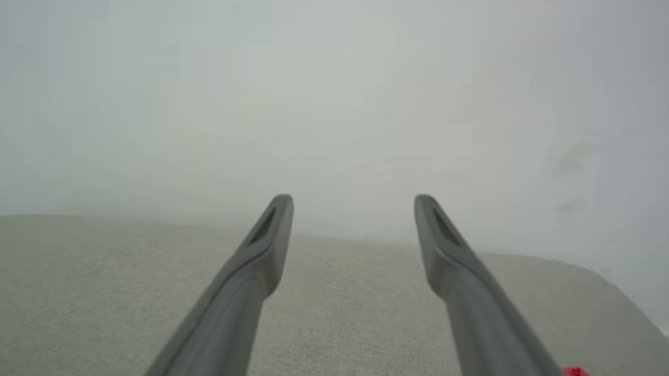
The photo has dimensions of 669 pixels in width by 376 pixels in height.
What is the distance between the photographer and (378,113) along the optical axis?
54.1 centimetres

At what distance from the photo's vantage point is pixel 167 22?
0.549 metres

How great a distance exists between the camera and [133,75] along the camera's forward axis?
59.9 centimetres

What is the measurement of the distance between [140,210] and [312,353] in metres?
0.619

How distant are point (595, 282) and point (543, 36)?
37.6 centimetres

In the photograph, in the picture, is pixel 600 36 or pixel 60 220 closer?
pixel 600 36

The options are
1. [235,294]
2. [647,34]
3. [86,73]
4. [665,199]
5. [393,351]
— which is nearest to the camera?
[235,294]

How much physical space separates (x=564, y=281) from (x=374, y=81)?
1.361 ft

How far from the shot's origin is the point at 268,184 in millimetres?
636

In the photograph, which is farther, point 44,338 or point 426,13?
point 426,13

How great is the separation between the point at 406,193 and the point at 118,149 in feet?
2.026

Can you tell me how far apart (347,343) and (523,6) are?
0.533 meters

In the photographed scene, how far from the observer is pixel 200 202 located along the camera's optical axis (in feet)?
2.242

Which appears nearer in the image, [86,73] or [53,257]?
[53,257]

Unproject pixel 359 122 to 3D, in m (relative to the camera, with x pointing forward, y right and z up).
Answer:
(0.554, 0.047, 0.120)

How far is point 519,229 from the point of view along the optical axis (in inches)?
22.76

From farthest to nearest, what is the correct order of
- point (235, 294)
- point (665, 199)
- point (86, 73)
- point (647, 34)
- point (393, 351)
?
point (86, 73) → point (665, 199) → point (647, 34) → point (393, 351) → point (235, 294)

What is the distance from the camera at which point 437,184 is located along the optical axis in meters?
0.573

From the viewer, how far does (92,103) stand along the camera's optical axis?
2.095ft

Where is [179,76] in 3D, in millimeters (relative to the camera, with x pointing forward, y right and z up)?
(582, -290, 210)

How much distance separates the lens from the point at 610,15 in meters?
0.423

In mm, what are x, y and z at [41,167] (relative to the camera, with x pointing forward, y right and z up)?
(732, -695, 50)

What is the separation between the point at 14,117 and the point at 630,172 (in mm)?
1274
